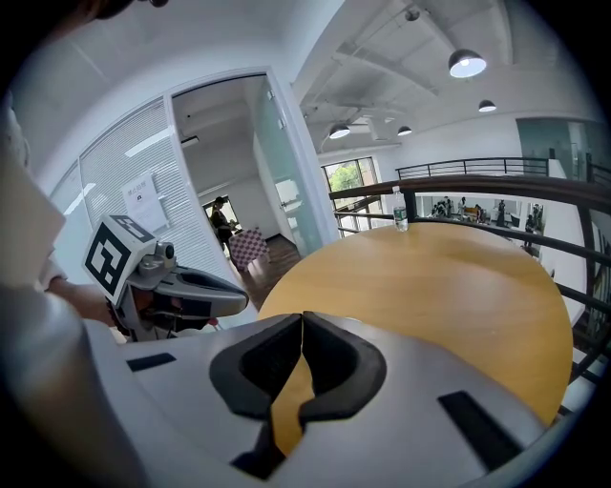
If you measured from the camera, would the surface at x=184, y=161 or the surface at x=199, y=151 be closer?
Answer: In the comparison between the surface at x=184, y=161 and the surface at x=199, y=151, the closer to the camera is the surface at x=184, y=161.
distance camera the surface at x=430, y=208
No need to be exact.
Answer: The surface at x=430, y=208 sits 4.4 metres from the camera.
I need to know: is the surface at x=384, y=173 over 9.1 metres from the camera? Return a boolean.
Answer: false
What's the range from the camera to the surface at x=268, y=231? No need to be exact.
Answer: Judging by eye, the surface at x=268, y=231 is 4.3 metres from the camera.
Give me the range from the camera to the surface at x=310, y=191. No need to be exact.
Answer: The scene depth at the surface at x=310, y=191 is 1.2 metres.
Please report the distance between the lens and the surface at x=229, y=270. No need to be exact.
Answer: Measured from the camera, the surface at x=229, y=270 is 1.1 metres away.
